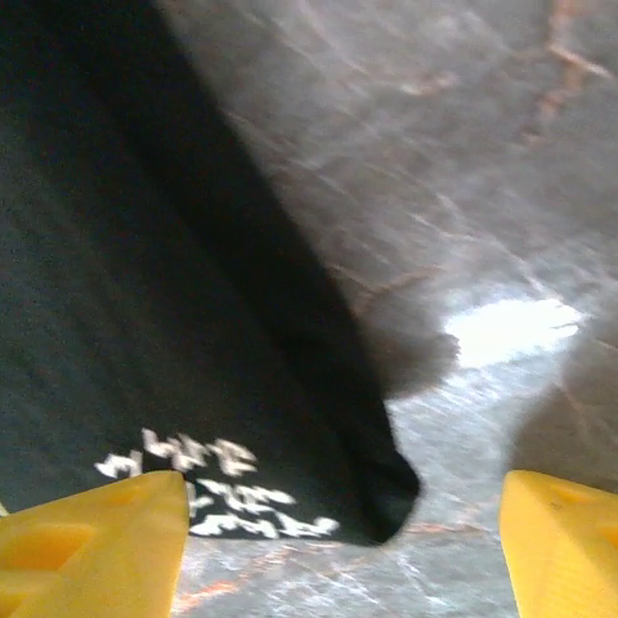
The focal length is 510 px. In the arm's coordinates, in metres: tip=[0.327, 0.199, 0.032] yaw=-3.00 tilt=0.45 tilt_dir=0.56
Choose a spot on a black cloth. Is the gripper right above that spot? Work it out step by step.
Black cloth: at (137, 187)
Where the gripper would land: (348, 483)
Gap right in the image ≈ -0.041 m
Gap up in the image ≈ 0.049 m
Image right, in the arm's axes = (cos(yaw), sin(yaw)) = (cos(-3.00), sin(-3.00)) = (-0.990, -0.141)
Image up, in the arm's axes = (-sin(yaw), cos(yaw)) = (0.141, -0.990)
Move = gap right * image right + gap up * image up = -0.041 * (-0.990, -0.141) + 0.049 * (0.141, -0.990) = (0.047, -0.043) m
New position = tip + move = (0.327, 0.199) + (0.047, -0.043) = (0.374, 0.156) m
Distance to move = sqrt(0.047^2 + (-0.043)^2) = 0.064 m
Lined up (within 0.02 m)? 0.064 >= 0.02, so no
